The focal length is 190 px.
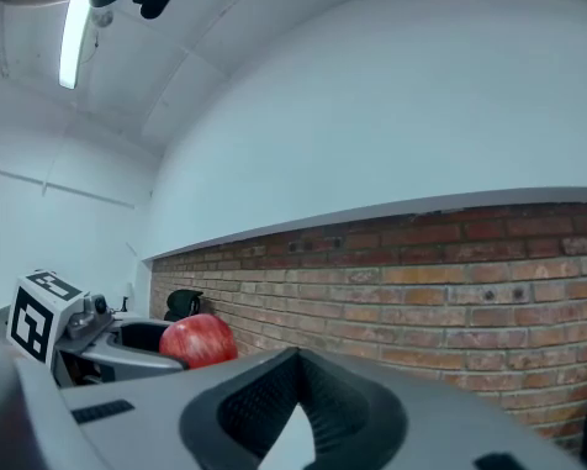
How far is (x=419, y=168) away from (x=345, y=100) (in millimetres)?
370

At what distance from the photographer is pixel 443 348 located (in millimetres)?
333

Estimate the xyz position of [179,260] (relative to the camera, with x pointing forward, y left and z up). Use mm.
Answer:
(1420, 942, -192)

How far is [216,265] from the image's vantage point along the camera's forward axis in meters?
1.028

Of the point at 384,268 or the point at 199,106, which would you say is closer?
the point at 384,268

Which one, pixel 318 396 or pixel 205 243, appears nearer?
pixel 318 396

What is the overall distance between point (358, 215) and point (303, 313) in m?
0.382

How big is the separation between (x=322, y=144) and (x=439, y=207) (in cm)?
38.6

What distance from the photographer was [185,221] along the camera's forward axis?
1121 millimetres

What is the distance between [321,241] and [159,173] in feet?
8.199

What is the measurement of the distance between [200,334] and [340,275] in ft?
1.607

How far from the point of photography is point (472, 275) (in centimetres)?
34.0

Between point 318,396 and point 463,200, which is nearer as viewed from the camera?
point 318,396

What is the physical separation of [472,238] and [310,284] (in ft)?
1.700

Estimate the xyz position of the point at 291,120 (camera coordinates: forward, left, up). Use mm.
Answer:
(692, 14, 453)

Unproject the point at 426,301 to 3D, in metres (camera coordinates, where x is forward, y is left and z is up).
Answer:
(0.398, -0.348, -0.169)

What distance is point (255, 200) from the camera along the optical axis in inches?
27.53

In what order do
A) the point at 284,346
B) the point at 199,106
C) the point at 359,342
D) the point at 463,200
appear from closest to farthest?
the point at 463,200 → the point at 359,342 → the point at 284,346 → the point at 199,106

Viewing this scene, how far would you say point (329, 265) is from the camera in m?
0.603

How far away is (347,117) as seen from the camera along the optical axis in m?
0.534

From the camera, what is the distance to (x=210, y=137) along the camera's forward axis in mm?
1193

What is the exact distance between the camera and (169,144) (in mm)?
2211

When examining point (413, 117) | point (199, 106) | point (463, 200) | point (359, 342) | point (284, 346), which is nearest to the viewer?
point (463, 200)
